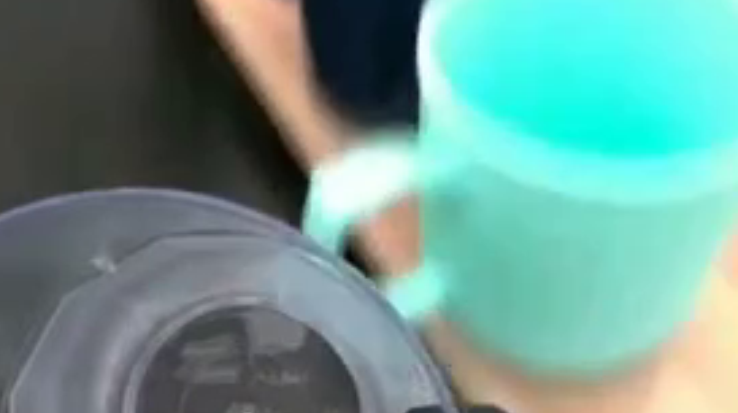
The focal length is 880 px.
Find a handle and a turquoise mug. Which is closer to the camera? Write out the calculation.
Handle: pixel (379, 171), depth ≈ 20.0 cm
Turquoise mug: pixel (615, 49), depth ≈ 22.7 cm
Compare the depths: 20.0 < 22.7
Answer: handle
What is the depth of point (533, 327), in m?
0.23
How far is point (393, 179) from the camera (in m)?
0.20
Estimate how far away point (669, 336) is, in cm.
24.6
